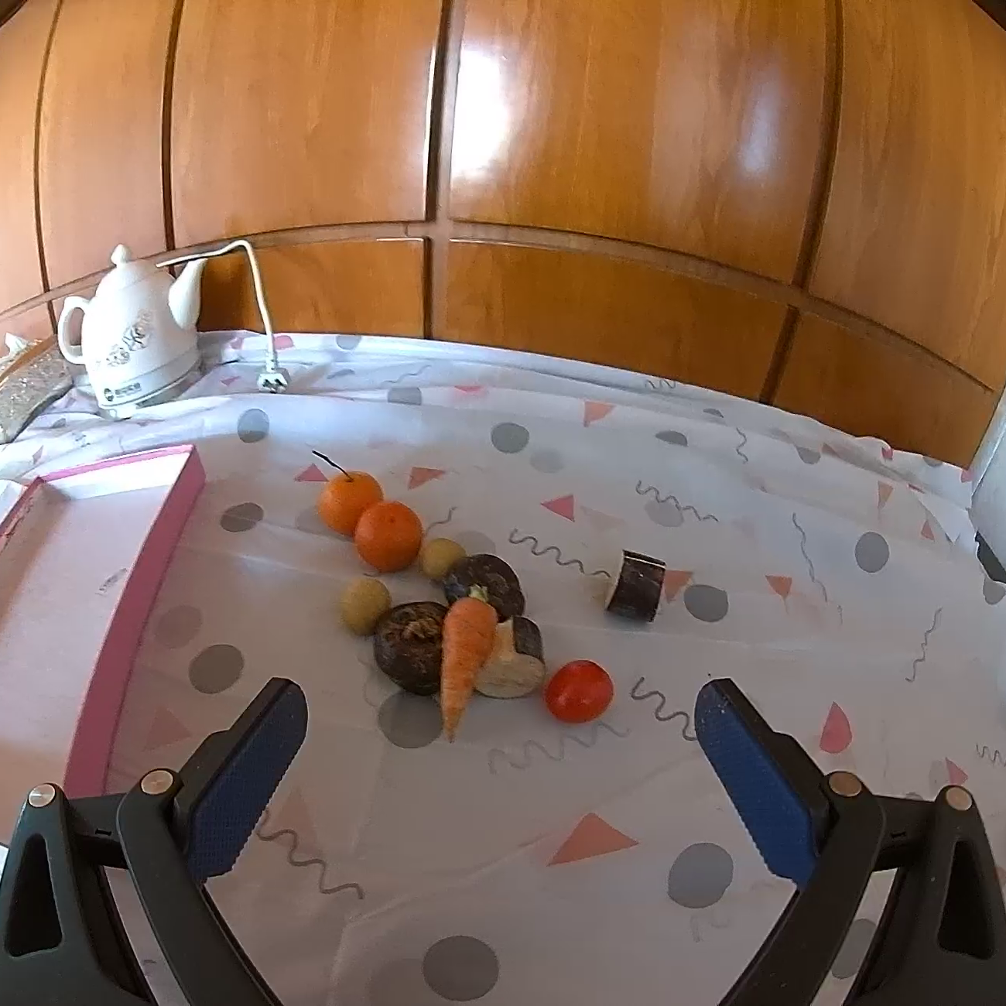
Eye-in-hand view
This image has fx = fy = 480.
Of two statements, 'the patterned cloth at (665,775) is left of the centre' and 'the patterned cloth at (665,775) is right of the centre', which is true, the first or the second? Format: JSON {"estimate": "the second"}
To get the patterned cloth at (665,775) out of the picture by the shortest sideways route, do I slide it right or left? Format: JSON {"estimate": "right"}
